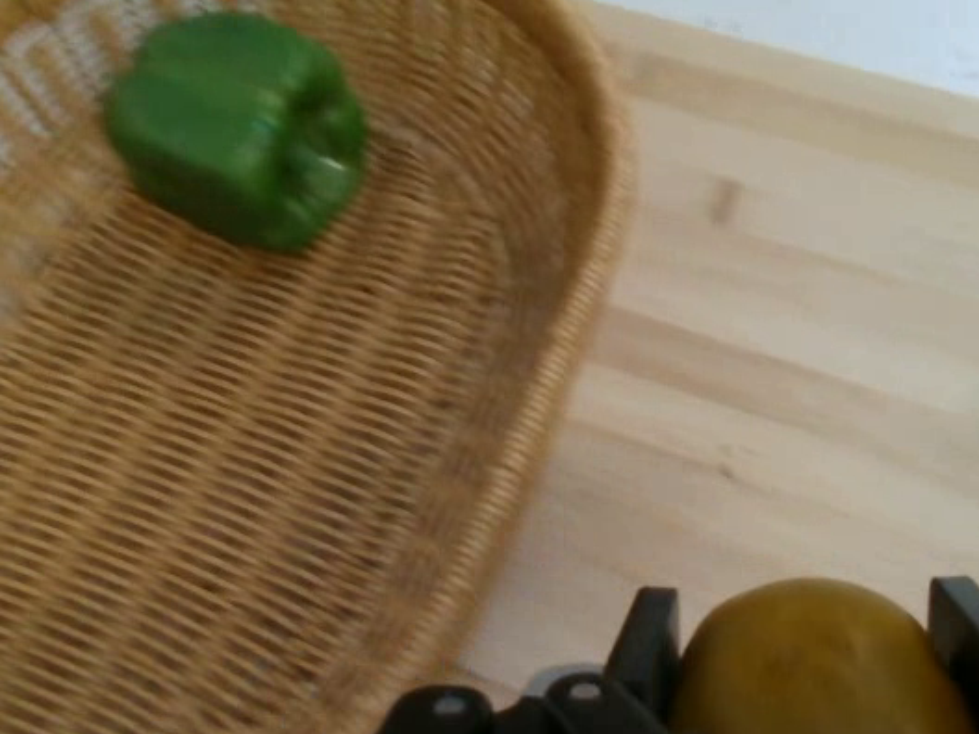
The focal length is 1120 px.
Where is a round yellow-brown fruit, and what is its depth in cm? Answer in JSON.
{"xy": [827, 696], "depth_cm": 15.1}
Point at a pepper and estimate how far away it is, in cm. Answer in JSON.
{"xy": [241, 125], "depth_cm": 36.2}
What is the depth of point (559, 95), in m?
0.375
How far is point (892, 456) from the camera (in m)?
0.376
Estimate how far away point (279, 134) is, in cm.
36.7
